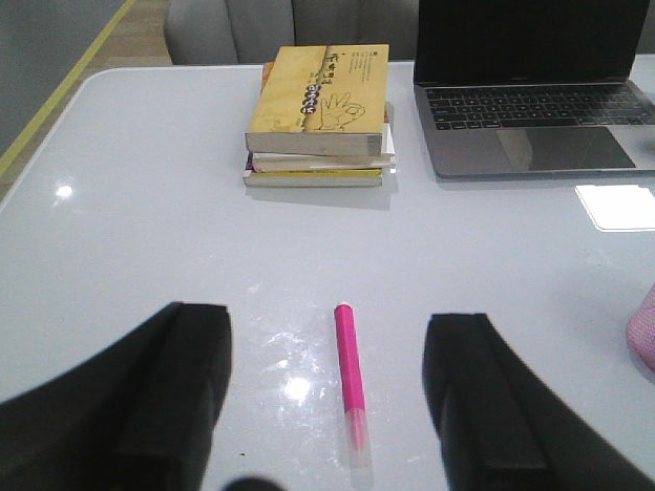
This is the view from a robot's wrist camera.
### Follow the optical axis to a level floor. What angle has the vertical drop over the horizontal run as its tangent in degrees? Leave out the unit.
45

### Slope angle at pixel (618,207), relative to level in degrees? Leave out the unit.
0

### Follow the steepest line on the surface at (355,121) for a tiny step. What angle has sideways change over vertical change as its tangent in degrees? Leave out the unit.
87

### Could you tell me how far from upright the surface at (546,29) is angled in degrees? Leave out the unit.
8

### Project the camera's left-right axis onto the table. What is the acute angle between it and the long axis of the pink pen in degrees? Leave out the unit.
86

